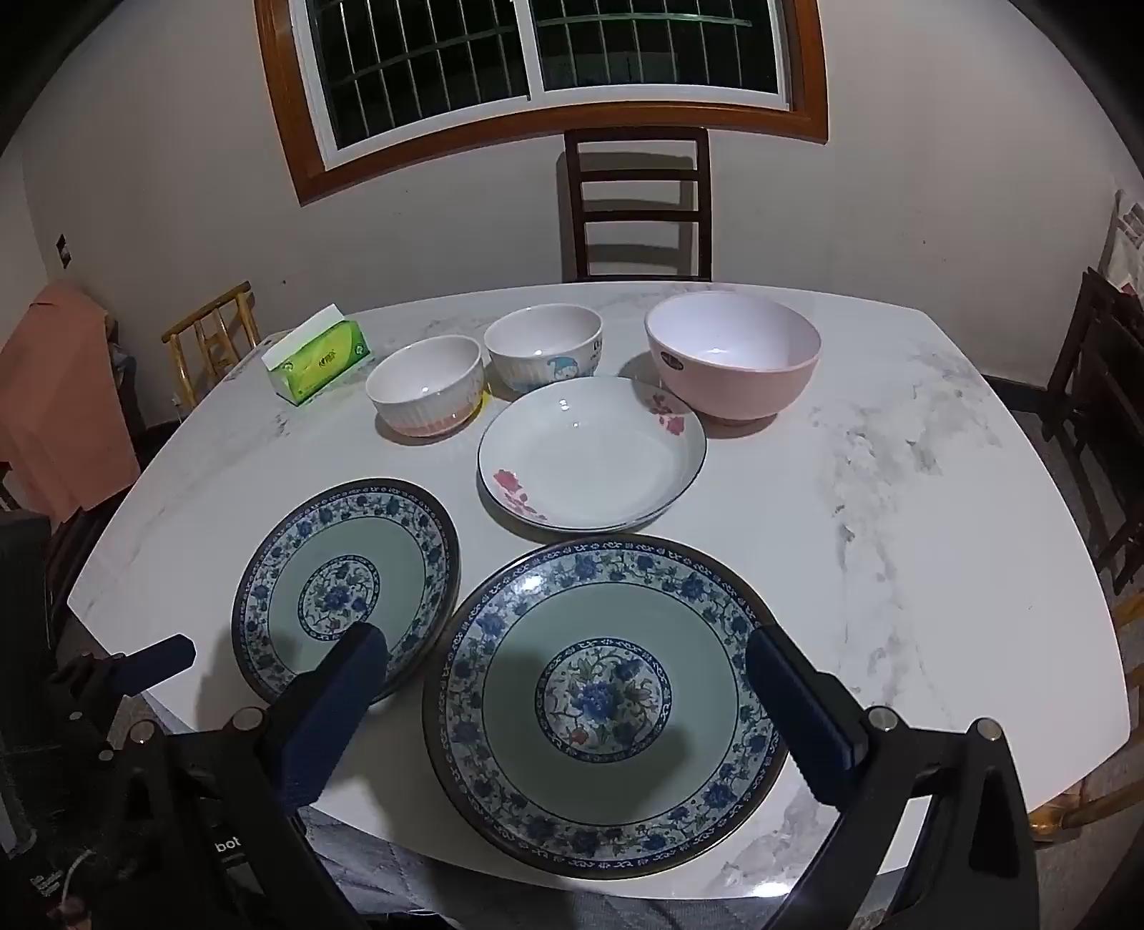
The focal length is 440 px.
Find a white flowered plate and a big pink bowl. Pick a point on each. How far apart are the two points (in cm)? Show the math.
White flowered plate: pixel (589, 454), depth: about 35.8 cm
Big pink bowl: pixel (732, 353), depth: about 39.2 cm
Gap across the image: about 17.8 cm
Depth gap = 39.2 - 35.8 = 3.4 cm
Straight-line distance = sqrt(gap across the image^2 + depth gap^2) = sqrt(17.8^2 + 3.4^2) = 18.1 cm
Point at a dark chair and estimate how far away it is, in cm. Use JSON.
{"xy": [635, 208], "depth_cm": 98.9}
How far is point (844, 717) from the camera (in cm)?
6.5
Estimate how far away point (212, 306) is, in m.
1.064
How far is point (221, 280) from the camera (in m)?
1.144
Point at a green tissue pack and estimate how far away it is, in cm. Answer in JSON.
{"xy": [318, 361], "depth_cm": 49.9}
